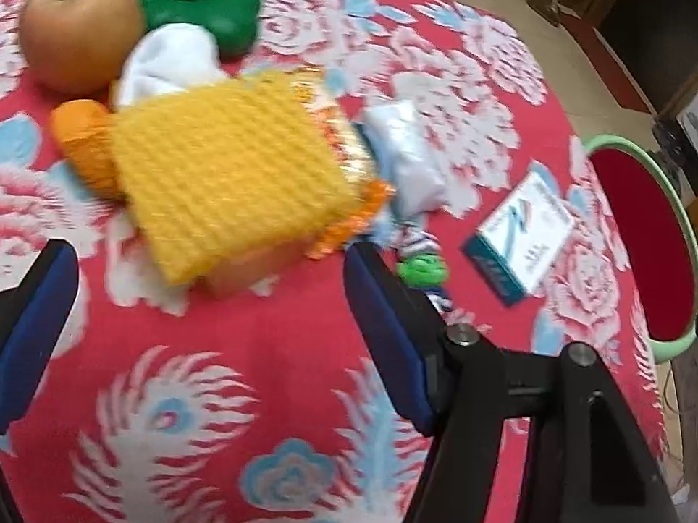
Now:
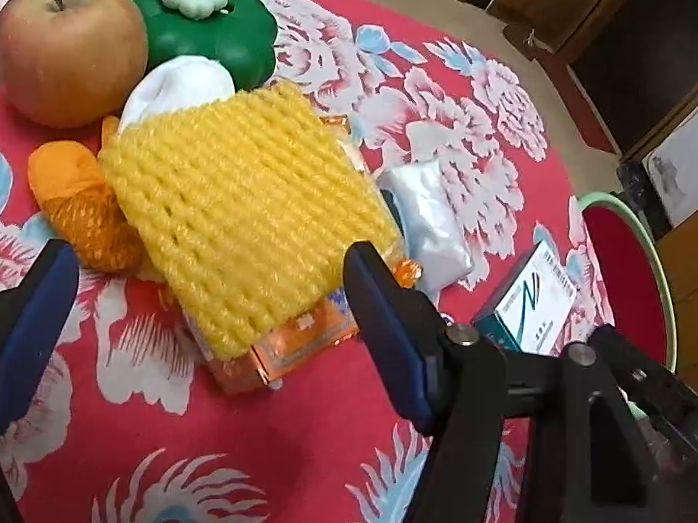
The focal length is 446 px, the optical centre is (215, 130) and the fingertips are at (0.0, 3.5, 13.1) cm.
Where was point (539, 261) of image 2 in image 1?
[529, 189]
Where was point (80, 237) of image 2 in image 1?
[94, 169]
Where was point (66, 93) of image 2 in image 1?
[78, 63]
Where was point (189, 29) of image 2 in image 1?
[181, 7]
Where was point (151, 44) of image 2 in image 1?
[149, 21]
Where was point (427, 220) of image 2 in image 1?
[400, 148]
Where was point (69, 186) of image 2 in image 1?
[85, 130]
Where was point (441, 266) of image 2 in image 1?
[416, 187]
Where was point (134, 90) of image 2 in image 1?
[129, 55]
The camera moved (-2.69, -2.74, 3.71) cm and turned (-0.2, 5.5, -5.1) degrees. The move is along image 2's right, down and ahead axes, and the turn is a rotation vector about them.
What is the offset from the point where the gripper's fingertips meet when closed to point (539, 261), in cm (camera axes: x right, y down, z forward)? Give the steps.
In image 1: (529, 189)
Lens distortion: too large to triangulate
Estimated depth ~ 21.3 cm
Right of the camera ~ 20.1 cm
Down from the camera ~ 8.1 cm
Offset = (right, down, depth) - fingertips = (20.1, 8.1, 21.3) - (0.0, 3.5, 13.1) = (20.1, 4.6, 8.2) cm
Would the fingertips close on that exact spot? no
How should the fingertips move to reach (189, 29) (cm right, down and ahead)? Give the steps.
In image 1: (181, 7)
Lens distortion: small
Corrected for the turn = (181, 7) rotated by (0.2, -5.5, 5.1) degrees = (149, -1)
Shift in x = 149 - 189 = -40 px
Pixels from centre = 149 - 215 = -66 px
Depth = (focal length * move right - pixels from centre * move ahead) / shift = (446 * (-2.69) - (-66) * 3.71) / (-40) = (-1199.74 - (-244.86)) / (-40) = -954.88 / (-40) = 23.9 cm
Right of the camera = (x - centre x) * depth / focal length = (189 - 215) * 23.9 / 446 = -1.4 cm
Down from the camera = (y - centre y) * depth / focal length = (29 - 130) * 23.9 / 446 = -5.4 cm
Offset = (right, down, depth) - fingertips = (-1.4, -5.4, 23.9) - (0.0, 3.5, 13.1) = (-1.4, -8.9, 10.8) cm
Would the fingertips close on that exact spot? no
